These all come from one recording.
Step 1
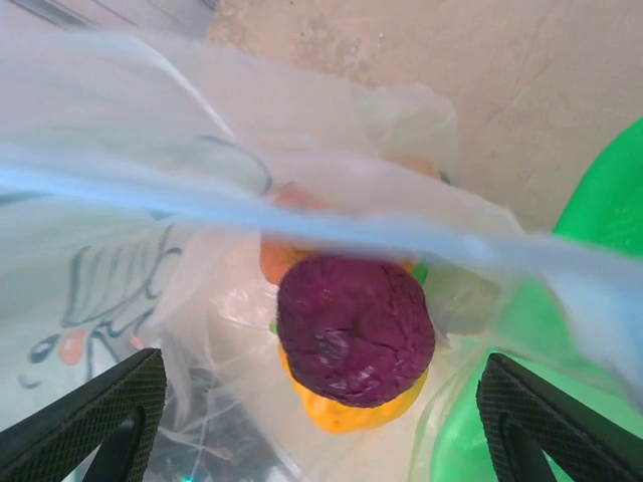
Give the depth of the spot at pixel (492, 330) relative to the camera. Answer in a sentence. Measured from the camera, the spot at pixel (492, 330) is 10.7 inches away.
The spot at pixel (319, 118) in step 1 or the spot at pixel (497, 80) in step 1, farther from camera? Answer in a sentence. In terms of distance to the camera, between the spot at pixel (319, 118) in step 1 and the spot at pixel (497, 80) in step 1 the larger belongs to the spot at pixel (319, 118) in step 1.
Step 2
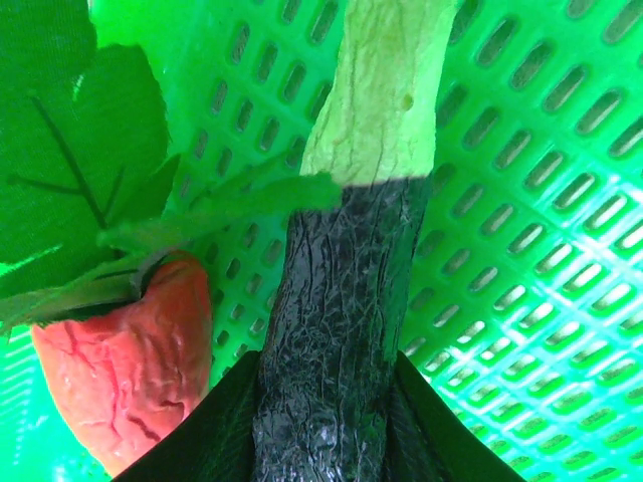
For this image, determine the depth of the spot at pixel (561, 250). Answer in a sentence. The spot at pixel (561, 250) sits 2.9 inches from the camera.
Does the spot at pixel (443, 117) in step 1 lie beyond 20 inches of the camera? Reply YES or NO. NO
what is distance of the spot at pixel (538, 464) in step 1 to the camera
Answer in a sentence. From where the picture was taken, the spot at pixel (538, 464) in step 1 is about 3.2 inches away.
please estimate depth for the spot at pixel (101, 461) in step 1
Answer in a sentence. The camera is separated from the spot at pixel (101, 461) in step 1 by 3.2 inches.
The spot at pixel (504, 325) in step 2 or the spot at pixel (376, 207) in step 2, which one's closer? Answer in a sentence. Of the spot at pixel (504, 325) in step 2 and the spot at pixel (376, 207) in step 2, the one nearer the lens is the spot at pixel (376, 207) in step 2.
